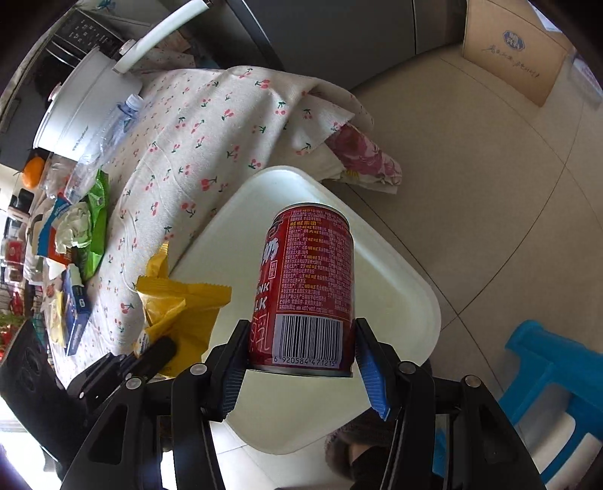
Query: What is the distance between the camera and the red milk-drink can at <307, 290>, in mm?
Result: Its depth is about 96 mm.
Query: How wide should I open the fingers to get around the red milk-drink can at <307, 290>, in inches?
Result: The red milk-drink can at <307, 290>: about 1.7 in.
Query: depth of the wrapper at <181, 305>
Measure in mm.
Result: The wrapper at <181, 305> sits about 142 mm away.
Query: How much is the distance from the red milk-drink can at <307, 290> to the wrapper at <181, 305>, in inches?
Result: Looks like 3.9 in.
